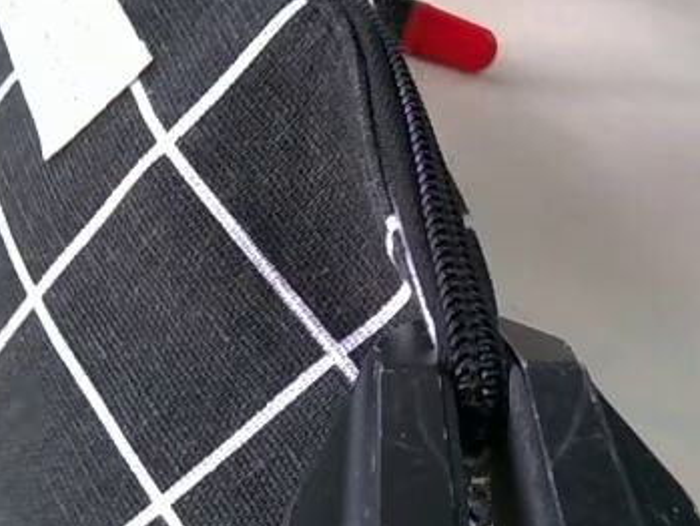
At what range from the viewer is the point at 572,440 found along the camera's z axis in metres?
0.068

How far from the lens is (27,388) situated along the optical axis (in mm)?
146

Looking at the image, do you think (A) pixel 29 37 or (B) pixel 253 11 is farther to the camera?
(A) pixel 29 37

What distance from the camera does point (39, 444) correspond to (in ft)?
0.465

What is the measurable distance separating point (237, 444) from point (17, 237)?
7.0 cm

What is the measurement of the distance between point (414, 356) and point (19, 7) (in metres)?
0.140

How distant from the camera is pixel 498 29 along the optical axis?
31.0 cm

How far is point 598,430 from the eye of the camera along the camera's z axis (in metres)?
0.069

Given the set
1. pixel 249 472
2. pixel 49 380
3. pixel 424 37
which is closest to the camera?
pixel 249 472

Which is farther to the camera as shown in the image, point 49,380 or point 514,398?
point 49,380

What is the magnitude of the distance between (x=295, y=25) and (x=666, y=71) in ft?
0.766

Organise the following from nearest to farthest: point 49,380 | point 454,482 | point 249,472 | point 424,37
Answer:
point 454,482
point 249,472
point 49,380
point 424,37

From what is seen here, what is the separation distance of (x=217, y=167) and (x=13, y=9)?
0.084m

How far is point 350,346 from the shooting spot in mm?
110

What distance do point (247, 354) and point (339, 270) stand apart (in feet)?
0.066

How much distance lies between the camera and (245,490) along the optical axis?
0.380 feet

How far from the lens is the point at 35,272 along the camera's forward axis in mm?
152

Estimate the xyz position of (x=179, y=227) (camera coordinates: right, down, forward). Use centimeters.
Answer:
(-2.8, -0.6, 13.3)

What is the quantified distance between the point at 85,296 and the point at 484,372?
85mm

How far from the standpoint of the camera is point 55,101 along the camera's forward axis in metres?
0.163

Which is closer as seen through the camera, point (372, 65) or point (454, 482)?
point (454, 482)

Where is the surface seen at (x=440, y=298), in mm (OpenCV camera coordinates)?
(11, 4, 93)

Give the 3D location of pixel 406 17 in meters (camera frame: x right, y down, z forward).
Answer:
(0.020, -0.084, 0.276)
